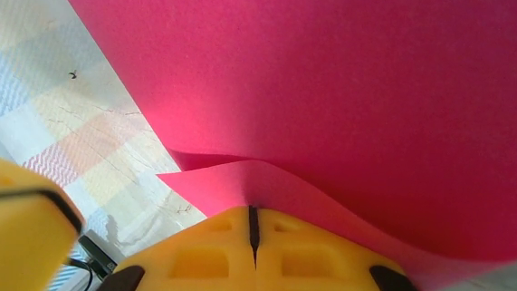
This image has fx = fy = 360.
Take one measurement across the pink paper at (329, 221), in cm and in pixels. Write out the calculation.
Actual span ≈ 7.3 cm
Edge pixels: (186, 171), (478, 273)
Span in pixels = √((478 - 186)² + (273 - 171)²) = 309 px
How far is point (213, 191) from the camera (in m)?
0.101
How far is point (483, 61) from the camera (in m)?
0.038
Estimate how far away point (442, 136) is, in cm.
4.6
